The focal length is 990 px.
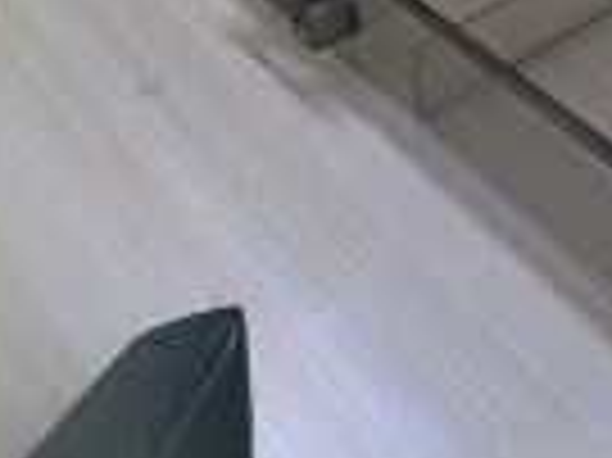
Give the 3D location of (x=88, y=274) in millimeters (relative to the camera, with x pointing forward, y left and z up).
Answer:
(182, 37, -8)

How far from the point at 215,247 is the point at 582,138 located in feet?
0.228

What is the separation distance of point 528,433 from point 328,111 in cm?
8.6

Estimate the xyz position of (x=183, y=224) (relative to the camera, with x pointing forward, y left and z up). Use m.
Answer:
(0.188, 0.022, 0.000)

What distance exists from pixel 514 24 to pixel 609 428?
10.5cm

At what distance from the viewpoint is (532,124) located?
159mm

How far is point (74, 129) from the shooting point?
0.691ft

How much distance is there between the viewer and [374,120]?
0.661ft

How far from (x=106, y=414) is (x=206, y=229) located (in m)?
0.107

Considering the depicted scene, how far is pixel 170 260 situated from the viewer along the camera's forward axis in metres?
0.182

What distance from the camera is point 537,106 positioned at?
6.10 inches

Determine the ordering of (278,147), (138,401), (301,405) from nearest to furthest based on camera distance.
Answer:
(138,401) < (301,405) < (278,147)

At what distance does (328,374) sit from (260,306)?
0.019m

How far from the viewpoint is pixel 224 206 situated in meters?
0.190

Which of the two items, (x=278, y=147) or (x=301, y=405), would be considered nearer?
(x=301, y=405)

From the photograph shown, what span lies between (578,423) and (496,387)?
14 mm

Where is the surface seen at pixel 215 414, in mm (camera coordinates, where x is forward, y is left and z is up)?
(87, 8, -16)

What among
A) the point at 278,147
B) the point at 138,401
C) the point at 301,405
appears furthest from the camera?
the point at 278,147

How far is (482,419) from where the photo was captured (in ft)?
0.489

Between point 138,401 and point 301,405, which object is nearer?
point 138,401

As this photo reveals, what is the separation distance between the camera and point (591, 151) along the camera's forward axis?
14.7 cm

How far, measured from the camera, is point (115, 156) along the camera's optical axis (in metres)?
0.204
